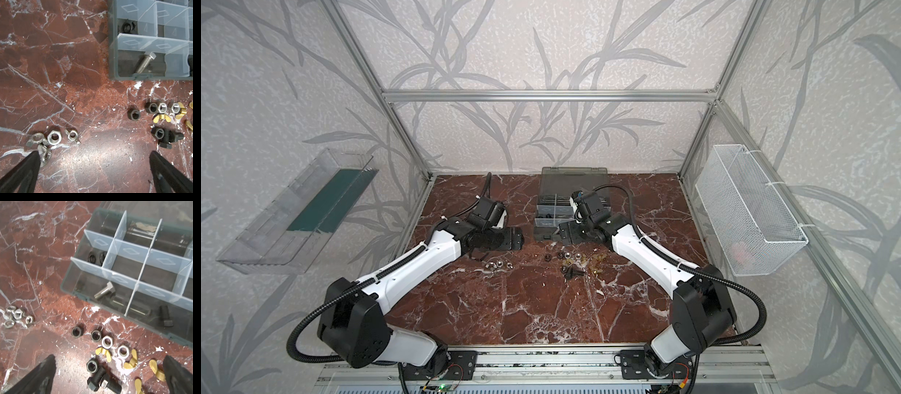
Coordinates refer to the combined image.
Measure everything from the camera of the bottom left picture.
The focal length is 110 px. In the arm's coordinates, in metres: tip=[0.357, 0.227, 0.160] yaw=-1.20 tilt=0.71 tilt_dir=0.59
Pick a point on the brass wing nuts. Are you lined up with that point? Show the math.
Brass wing nuts: pixel (131, 362)
Where the gripper would land if lowered straight down: (119, 339)
Error right in the image ≈ 0.022 m
Error up in the image ≈ -0.039 m
Image right, in the arm's axes = (cos(yaw), sin(yaw)) = (cos(-1.20), sin(-1.20)) = (0.362, -0.932)
Image up, in the arm's axes = (-sin(yaw), cos(yaw)) = (0.932, 0.362)
Move = error right * image right + error up * image up = 0.022 * (0.362, -0.932) + (-0.039) * (0.932, 0.362) = (-0.028, -0.035) m
New position = tip + move = (0.357, 0.227) + (-0.028, -0.035) = (0.329, 0.192) m
Length of the move = sqrt((-0.028)^2 + (-0.035)^2) = 0.045 m
Lined up (within 0.02 m)? 0.045 >= 0.02, so no
